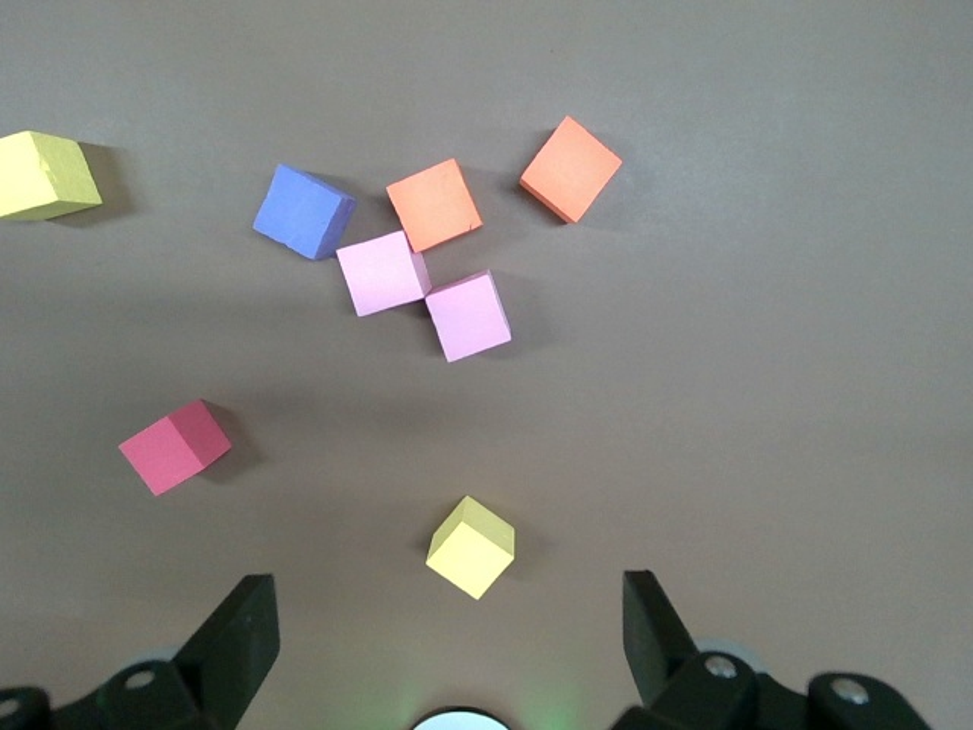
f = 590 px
Prompt: If a cloth is pulled across the picture starting from the right edge, which gets covered first: the yellow block at (x=472, y=551) or the pebble-textured pink foam cube at (x=180, y=444)?
A: the pebble-textured pink foam cube
B: the yellow block
Response: B

Prompt: Sweeping the yellow block at (x=472, y=551) farther from the pebble-textured pink foam cube at (x=180, y=444): fingers go on which side of the yellow block at (x=472, y=551), right or left, in the camera view?
A: right
B: left
Response: B

Prompt: Moving your eyes downward from the top of the picture, which do you hit first: the pebble-textured pink foam cube at (x=180, y=444) or the pink block at (x=464, y=307)?
A: the pink block
B: the pebble-textured pink foam cube
Response: A

